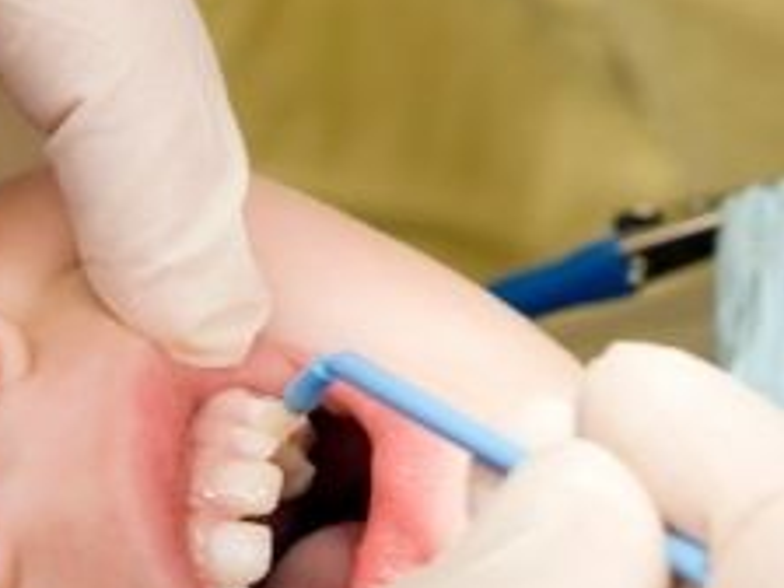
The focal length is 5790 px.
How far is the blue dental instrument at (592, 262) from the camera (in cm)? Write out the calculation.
Edge pixels: (509, 306), (720, 210)
Physical size ≈ 2.4 cm
Apparent size = √((720 - 509)² + (306 - 210)²) = 232 px
Depth = focal length · physical size / apparent size = 5790 · 2.4 / 232 = 59.9 cm
